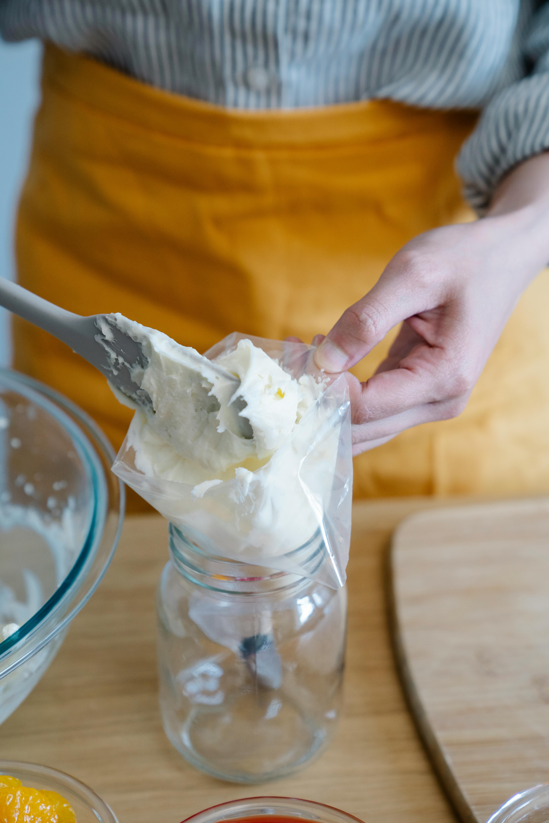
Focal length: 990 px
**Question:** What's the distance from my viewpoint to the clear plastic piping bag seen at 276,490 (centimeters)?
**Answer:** The depth is 45.6 cm.

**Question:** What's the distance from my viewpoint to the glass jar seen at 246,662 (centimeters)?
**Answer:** The depth is 51.9 cm.

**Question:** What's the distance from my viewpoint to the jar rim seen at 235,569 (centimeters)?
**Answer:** The depth is 48.8 cm.

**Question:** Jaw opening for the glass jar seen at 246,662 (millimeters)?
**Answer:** 101 mm

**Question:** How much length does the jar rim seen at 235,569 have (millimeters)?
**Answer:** I'd say 71 mm.

